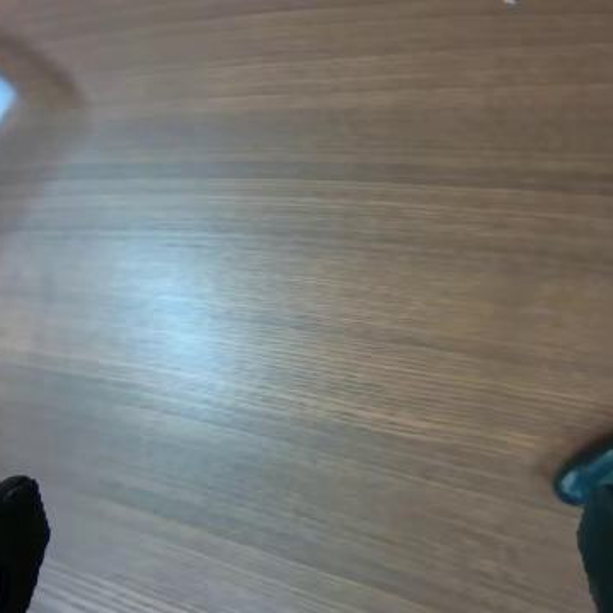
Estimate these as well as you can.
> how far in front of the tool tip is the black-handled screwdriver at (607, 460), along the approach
5.4 in
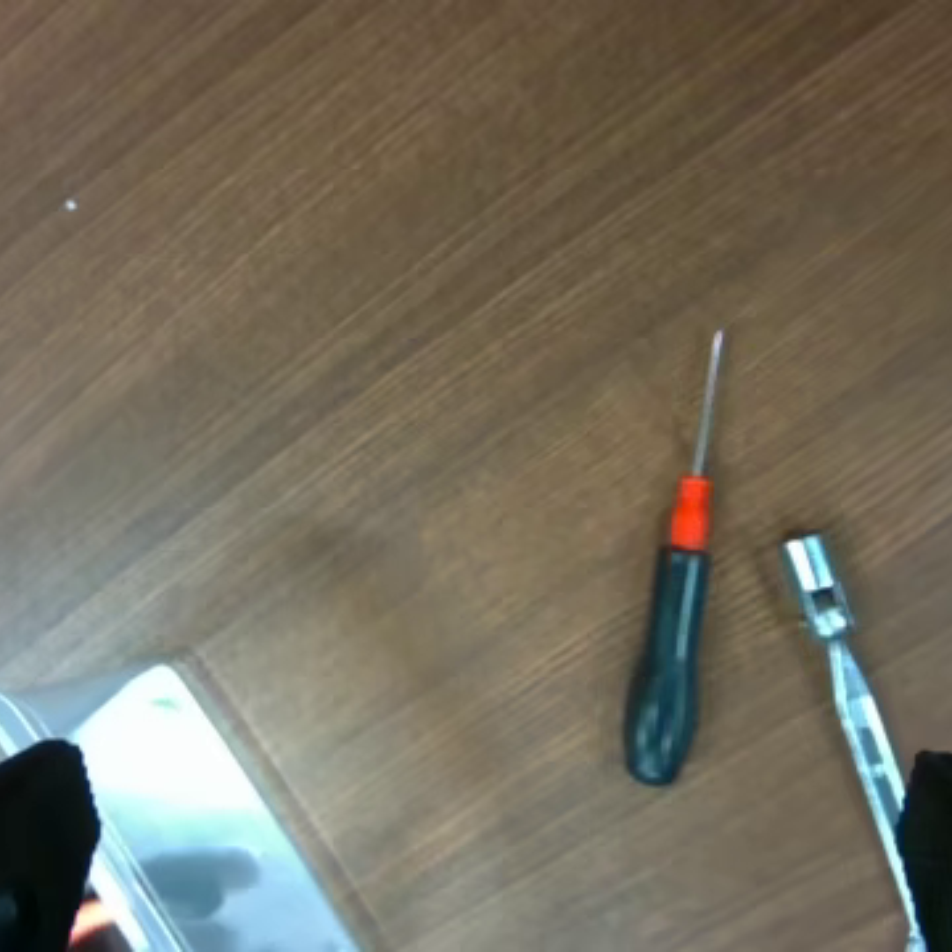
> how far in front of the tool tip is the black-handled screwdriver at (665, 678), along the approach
5.8 in
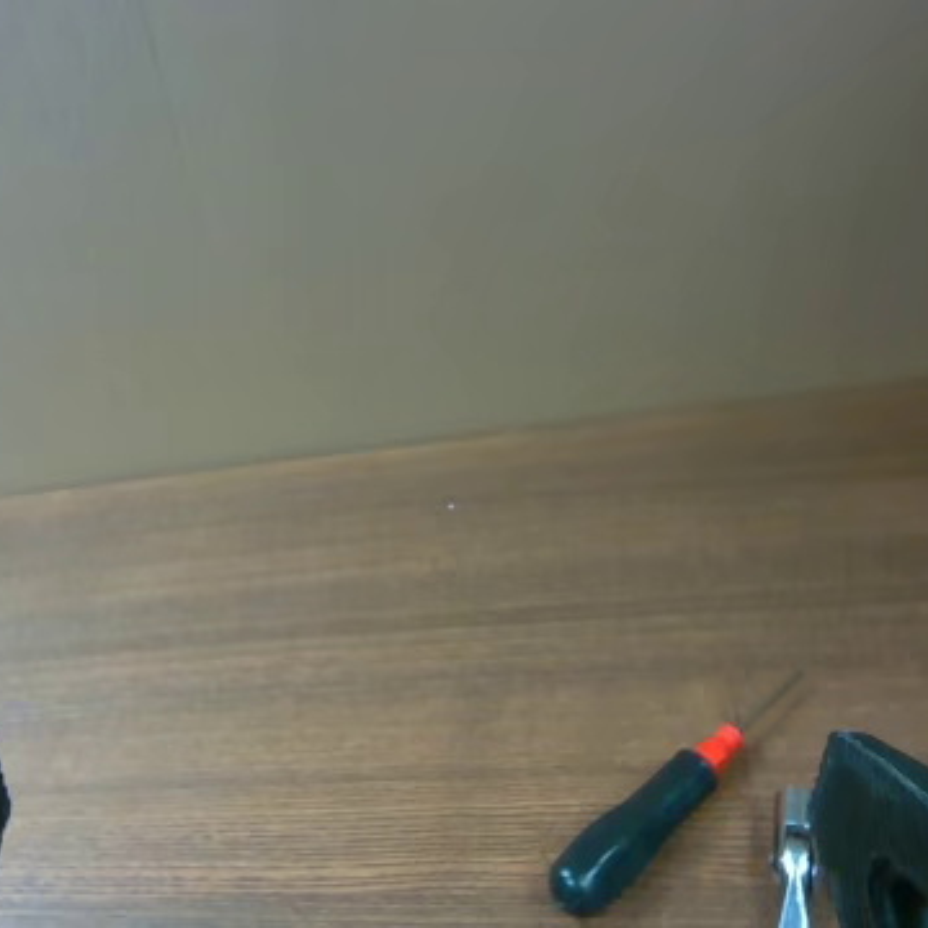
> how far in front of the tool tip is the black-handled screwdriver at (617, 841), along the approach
5.1 in
